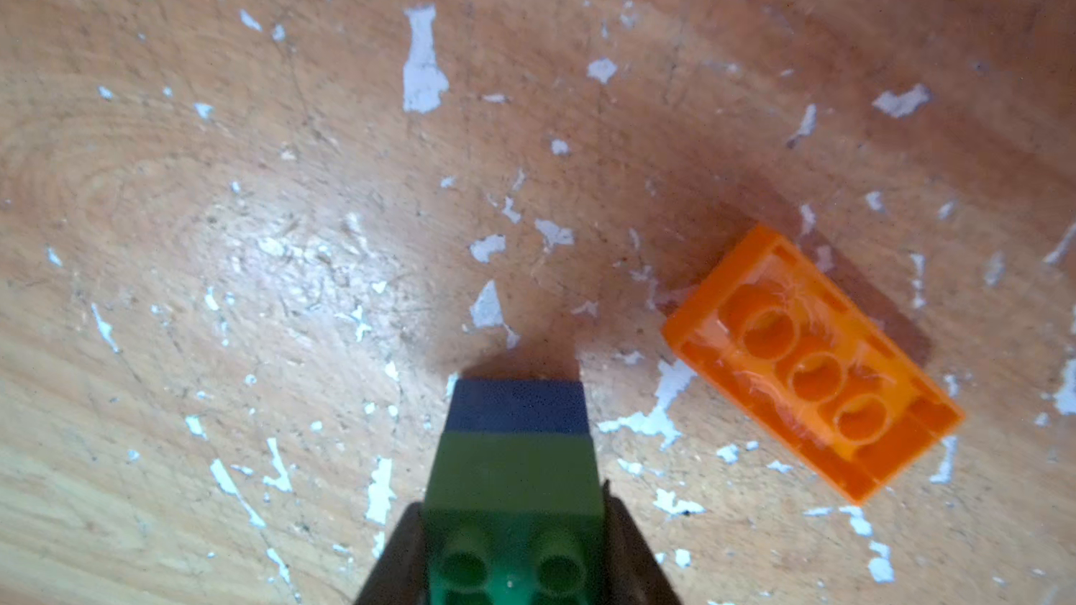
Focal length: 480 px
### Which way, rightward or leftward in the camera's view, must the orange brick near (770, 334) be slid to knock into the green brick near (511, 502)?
Leftward.

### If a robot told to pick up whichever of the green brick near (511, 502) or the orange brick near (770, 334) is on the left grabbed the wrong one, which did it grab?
The orange brick.

